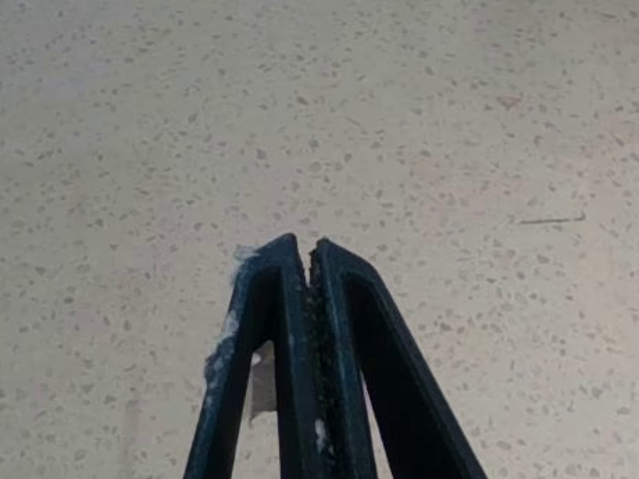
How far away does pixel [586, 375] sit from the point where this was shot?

0.326 metres

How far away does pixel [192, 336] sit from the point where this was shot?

0.326 metres

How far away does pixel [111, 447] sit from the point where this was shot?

0.303 metres

